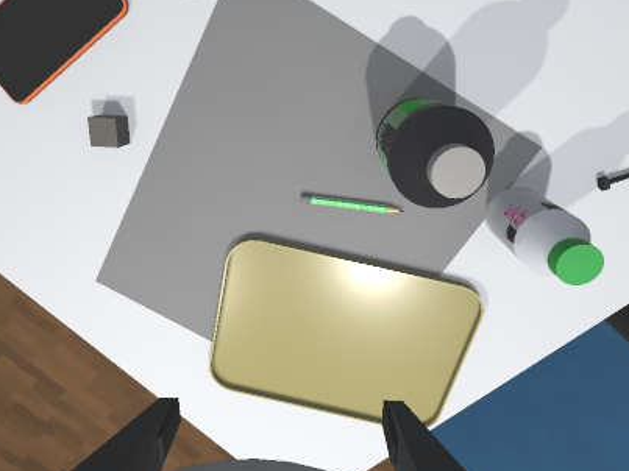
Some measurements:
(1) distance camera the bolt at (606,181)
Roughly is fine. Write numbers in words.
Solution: Thirty-nine centimetres
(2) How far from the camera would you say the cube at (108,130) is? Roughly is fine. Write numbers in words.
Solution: Thirty-seven centimetres
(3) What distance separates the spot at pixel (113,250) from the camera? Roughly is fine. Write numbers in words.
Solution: Forty-four centimetres
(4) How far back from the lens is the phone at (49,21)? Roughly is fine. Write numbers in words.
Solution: Thirty-six centimetres
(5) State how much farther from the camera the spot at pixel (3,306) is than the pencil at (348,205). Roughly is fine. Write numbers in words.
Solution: Eighty-six centimetres
